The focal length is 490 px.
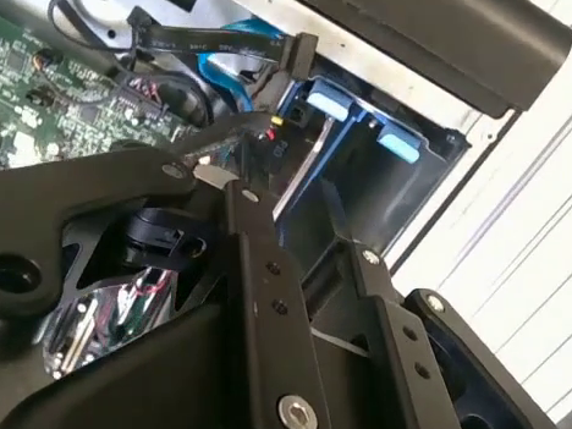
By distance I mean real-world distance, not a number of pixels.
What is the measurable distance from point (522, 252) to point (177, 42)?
320 mm

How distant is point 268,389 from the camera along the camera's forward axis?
6.7 centimetres

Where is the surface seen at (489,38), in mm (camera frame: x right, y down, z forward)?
(67, -58, 159)

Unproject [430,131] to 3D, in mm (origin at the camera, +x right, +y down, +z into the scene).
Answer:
(55, -32, 186)

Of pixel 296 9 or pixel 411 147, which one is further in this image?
pixel 411 147

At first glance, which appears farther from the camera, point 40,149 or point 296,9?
point 40,149

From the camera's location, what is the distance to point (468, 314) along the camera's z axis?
1.314 ft

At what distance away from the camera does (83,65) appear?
32.3cm

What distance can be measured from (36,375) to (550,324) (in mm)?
418

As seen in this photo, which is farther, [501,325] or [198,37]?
[501,325]

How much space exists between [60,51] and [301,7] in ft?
0.75

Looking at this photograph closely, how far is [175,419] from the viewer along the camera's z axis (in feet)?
0.21

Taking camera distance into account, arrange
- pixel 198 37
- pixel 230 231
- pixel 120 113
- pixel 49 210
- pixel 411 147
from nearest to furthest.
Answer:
pixel 49 210
pixel 230 231
pixel 198 37
pixel 411 147
pixel 120 113

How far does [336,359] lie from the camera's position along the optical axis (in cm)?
8.9

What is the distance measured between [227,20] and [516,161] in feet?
0.74

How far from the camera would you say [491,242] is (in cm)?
37.0

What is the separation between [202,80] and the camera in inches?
12.57

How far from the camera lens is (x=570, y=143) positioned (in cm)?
33.1

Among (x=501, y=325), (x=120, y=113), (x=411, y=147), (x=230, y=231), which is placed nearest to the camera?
(x=230, y=231)

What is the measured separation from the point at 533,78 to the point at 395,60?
1.82 inches

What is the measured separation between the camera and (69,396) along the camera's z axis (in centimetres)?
6.1

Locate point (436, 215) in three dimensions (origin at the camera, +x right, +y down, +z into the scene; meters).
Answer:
(0.058, 0.000, 0.189)

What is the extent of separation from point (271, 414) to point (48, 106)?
331 millimetres
